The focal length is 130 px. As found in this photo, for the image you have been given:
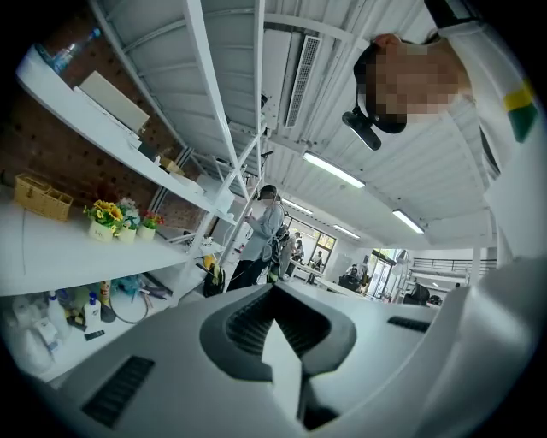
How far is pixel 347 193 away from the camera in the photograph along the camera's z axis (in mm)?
2976

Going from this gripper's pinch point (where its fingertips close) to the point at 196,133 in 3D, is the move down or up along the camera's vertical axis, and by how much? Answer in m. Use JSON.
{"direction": "up", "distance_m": 0.655}

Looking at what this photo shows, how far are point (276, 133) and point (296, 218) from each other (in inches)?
140.82

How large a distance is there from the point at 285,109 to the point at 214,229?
2.567 metres

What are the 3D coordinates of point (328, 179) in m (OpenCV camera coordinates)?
(1.300, -0.929, 2.838)

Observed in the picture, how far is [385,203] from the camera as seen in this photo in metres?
2.303

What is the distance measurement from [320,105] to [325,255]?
4.908 meters

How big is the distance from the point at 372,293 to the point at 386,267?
1.296 m

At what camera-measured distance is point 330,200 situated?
12.098 feet

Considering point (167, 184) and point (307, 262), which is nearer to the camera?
point (167, 184)

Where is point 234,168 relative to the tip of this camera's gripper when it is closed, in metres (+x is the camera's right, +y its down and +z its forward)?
(-0.334, -0.476, 0.905)

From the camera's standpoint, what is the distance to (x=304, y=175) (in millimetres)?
3143

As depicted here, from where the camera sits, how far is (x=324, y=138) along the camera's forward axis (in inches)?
74.90

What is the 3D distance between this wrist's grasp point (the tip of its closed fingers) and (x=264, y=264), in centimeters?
116.2

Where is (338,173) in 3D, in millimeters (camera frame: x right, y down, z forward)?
(1117, -786, 2033)

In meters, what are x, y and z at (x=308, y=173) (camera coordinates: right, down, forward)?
(0.842, -1.105, 2.989)

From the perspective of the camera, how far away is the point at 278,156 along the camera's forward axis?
2.859 metres

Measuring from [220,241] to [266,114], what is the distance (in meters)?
2.472

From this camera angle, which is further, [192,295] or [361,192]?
[361,192]

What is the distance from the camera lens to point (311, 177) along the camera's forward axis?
3.085 m

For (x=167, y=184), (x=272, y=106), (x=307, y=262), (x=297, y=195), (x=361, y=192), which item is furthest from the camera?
(x=307, y=262)

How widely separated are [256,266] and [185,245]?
0.686 meters

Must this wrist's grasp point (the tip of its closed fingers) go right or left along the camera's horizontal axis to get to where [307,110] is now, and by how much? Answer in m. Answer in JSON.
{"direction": "right", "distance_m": 0.496}

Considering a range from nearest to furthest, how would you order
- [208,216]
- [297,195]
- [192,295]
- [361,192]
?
[208,216], [192,295], [361,192], [297,195]

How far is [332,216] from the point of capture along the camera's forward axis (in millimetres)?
4271

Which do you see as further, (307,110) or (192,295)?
(307,110)

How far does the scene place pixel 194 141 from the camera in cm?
86.2
